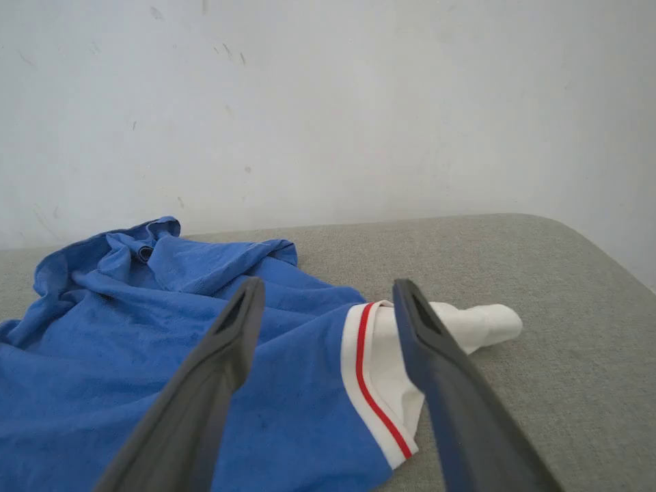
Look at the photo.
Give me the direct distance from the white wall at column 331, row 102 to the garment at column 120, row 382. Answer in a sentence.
From the white wall at column 331, row 102 to the garment at column 120, row 382 it is 402 mm.
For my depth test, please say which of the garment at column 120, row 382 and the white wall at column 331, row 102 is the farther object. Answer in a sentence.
Checking the garment at column 120, row 382 against the white wall at column 331, row 102, the farther from the camera turns out to be the white wall.
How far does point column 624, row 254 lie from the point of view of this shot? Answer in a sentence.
The distance from the camera to point column 624, row 254 is 580 mm.
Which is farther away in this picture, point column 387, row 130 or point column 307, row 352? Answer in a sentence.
Of point column 387, row 130 and point column 307, row 352, the one farther from the camera is point column 387, row 130.
